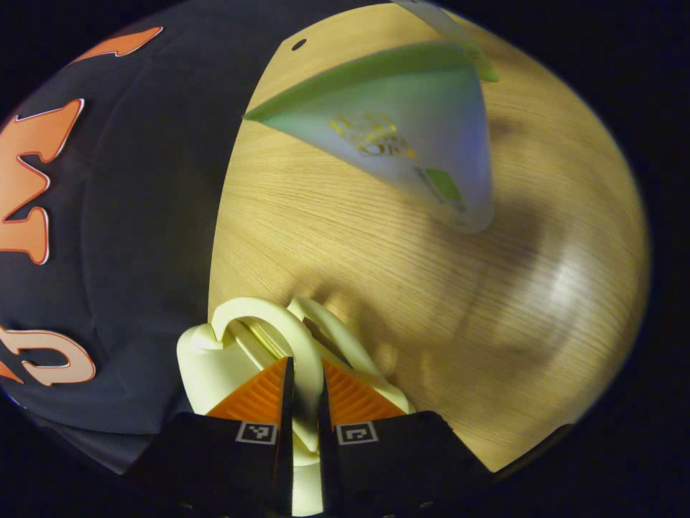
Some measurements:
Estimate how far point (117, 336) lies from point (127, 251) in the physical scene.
About 298 mm.
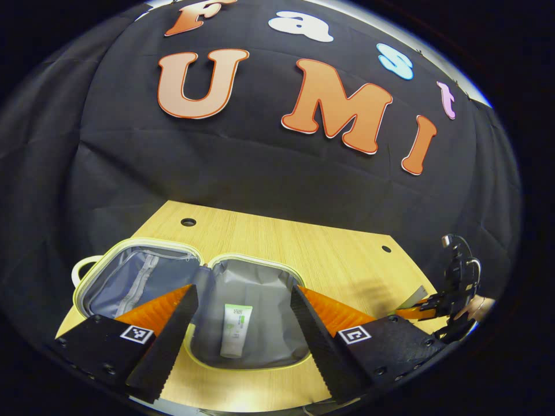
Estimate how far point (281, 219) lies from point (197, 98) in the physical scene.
About 635 mm.
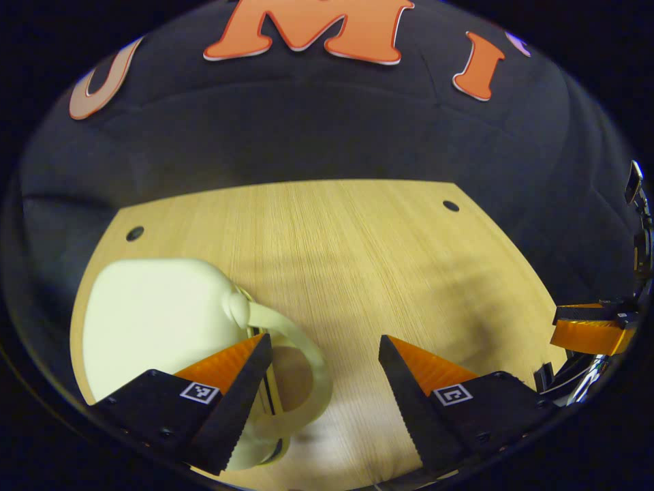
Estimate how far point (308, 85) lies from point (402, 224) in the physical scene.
About 361 mm.
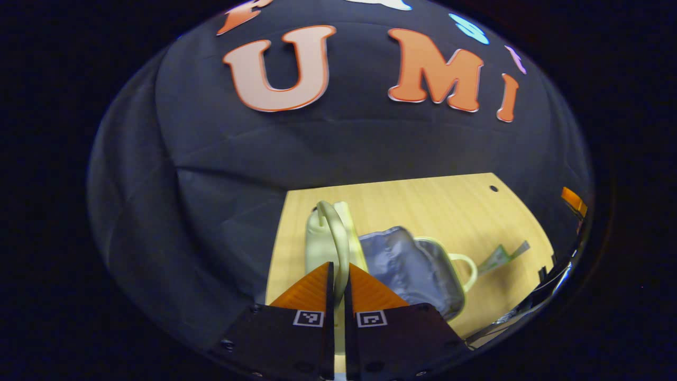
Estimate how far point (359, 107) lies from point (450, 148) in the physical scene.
About 422 mm.
